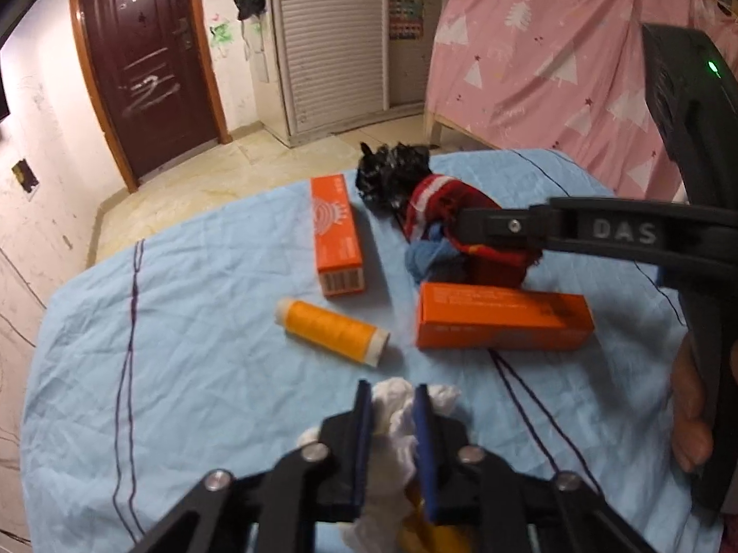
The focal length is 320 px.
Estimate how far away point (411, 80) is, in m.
1.906
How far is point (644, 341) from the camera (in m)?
0.161
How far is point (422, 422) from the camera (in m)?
0.093
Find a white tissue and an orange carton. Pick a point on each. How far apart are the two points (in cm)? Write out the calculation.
White tissue: at (371, 536), depth: about 8.9 cm
Orange carton: at (457, 316), depth: about 14.0 cm
Offset across the image: about 8.3 cm
Depth offset = 14.0 - 8.9 = 5.1 cm
Straight-line distance = sqrt(offset across the image^2 + depth offset^2) = sqrt(8.3^2 + 5.1^2) = 9.7 cm
